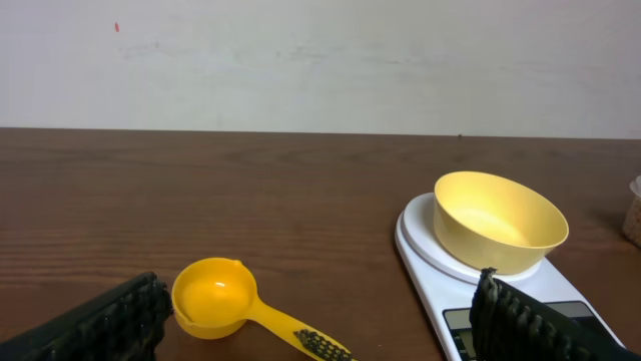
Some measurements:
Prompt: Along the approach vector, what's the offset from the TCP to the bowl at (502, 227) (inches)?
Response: 8.5

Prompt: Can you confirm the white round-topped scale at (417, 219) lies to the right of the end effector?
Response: Yes

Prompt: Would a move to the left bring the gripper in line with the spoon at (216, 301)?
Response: Yes

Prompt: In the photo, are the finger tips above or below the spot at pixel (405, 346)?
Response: Above

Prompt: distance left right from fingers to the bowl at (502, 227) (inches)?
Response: right: 7.5

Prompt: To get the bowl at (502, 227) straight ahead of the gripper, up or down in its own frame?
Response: down

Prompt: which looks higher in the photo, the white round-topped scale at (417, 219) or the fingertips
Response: The white round-topped scale at (417, 219)

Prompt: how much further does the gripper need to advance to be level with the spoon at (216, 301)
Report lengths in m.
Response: 0.130

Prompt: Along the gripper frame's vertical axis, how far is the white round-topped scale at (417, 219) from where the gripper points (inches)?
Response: down: 4.7

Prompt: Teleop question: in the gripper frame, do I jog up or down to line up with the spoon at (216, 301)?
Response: down

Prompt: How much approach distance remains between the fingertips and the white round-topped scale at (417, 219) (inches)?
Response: 9.0

